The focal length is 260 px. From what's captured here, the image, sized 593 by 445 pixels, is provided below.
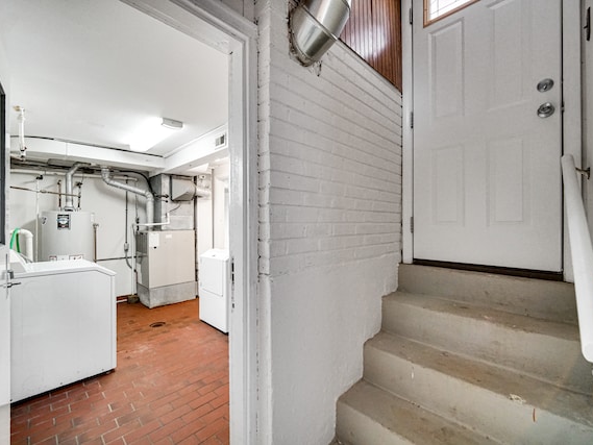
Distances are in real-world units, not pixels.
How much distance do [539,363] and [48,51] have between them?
3.59 metres

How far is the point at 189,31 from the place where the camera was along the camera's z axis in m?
1.11

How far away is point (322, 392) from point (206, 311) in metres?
2.62

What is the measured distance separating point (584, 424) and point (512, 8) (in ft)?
7.81

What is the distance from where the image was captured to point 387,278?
207cm

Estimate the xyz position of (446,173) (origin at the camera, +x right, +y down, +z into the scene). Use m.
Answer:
(1.16, -0.38, 2.07)

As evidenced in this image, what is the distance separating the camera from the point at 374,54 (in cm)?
194

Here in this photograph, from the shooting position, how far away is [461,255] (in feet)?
6.64

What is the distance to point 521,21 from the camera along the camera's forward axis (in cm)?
178

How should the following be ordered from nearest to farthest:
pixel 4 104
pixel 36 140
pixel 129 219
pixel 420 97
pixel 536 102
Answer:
pixel 4 104 < pixel 536 102 < pixel 420 97 < pixel 36 140 < pixel 129 219

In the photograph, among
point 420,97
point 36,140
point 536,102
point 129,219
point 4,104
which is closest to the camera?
point 4,104

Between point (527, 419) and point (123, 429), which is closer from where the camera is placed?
point (527, 419)

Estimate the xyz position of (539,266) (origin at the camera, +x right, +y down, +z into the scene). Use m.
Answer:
(1.55, 0.28, 1.74)

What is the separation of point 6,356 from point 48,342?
1.37 metres

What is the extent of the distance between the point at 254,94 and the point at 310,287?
3.24 ft

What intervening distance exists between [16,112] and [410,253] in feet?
13.3

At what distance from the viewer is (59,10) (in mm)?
1470

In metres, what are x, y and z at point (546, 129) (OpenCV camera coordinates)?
(1.56, -0.58, 1.70)

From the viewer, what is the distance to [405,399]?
5.11ft

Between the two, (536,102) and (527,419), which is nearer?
(527,419)

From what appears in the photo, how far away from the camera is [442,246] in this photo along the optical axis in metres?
2.11

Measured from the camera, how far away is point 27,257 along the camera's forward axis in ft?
10.3

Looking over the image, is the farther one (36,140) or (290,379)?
(36,140)
